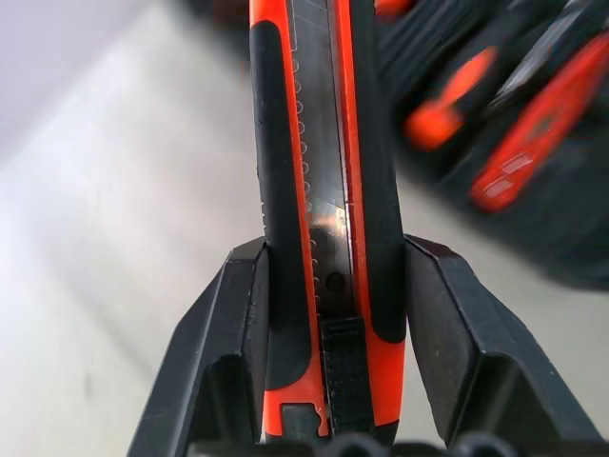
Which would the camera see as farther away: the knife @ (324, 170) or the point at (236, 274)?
The knife @ (324, 170).

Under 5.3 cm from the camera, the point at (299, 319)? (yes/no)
No.

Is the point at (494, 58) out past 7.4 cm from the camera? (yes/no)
Yes.

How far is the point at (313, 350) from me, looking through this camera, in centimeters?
About 9.3 cm.

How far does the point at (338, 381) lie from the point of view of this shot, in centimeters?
About 9.2 cm.

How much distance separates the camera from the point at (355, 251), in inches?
About 3.7 in.

